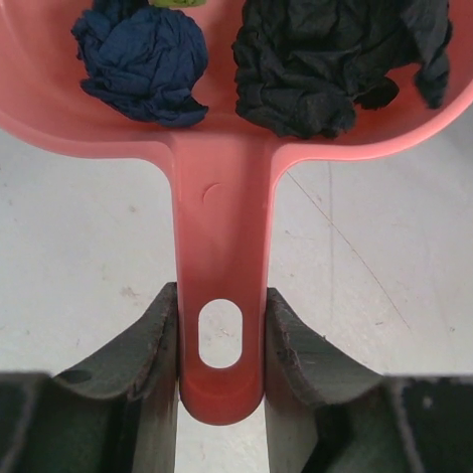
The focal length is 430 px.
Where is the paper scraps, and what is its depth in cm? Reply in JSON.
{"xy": [144, 60], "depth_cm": 11.0}
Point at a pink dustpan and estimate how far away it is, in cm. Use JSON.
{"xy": [221, 200], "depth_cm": 11.8}
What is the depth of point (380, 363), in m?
0.373
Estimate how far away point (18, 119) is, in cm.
10.4
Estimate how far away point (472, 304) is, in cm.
36.9
